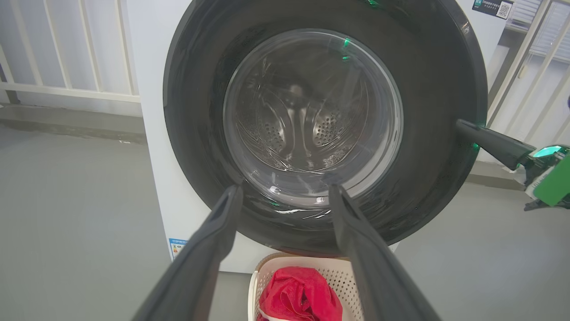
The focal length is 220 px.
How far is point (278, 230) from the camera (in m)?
0.44
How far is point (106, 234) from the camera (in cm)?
66.8
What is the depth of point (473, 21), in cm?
32.8
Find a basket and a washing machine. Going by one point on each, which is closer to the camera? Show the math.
Basket: pixel (333, 268), depth ≈ 54.3 cm
Washing machine: pixel (307, 95), depth ≈ 41.0 cm
Depths: 41.0 < 54.3
Closer: washing machine
